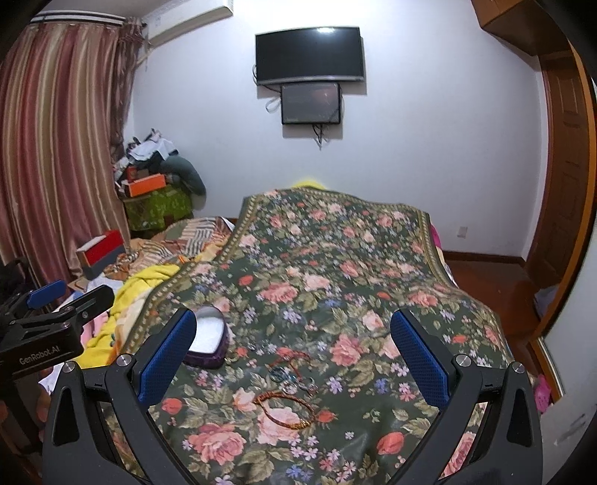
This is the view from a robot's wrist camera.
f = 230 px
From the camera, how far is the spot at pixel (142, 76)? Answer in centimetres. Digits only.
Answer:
138.7
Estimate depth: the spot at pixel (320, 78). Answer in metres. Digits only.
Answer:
1.189
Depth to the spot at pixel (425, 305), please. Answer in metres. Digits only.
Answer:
0.321
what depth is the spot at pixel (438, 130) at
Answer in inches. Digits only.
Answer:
47.0
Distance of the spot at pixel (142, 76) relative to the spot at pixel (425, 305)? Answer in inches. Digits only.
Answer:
102.4
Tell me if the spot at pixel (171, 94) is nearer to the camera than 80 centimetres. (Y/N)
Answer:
N
